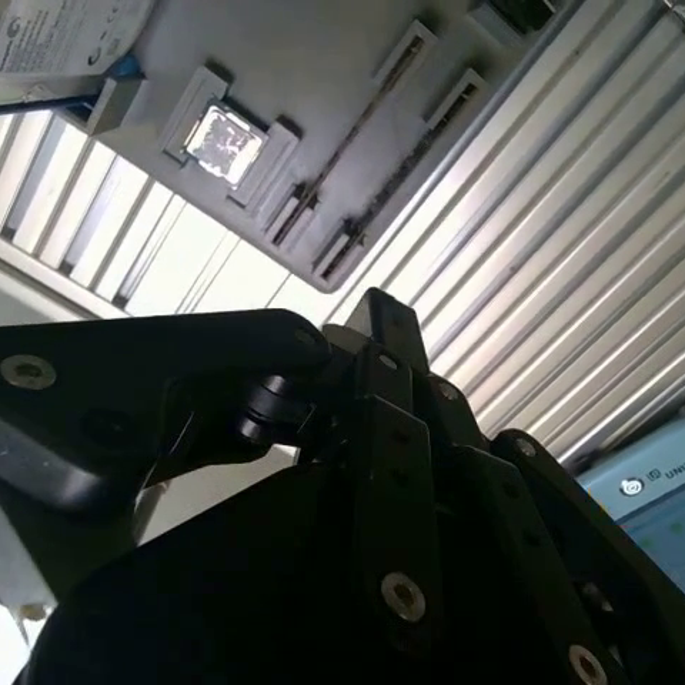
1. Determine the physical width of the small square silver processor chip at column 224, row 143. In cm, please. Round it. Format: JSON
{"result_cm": 4}
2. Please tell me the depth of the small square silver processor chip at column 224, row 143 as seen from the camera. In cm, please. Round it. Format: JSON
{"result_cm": 32}
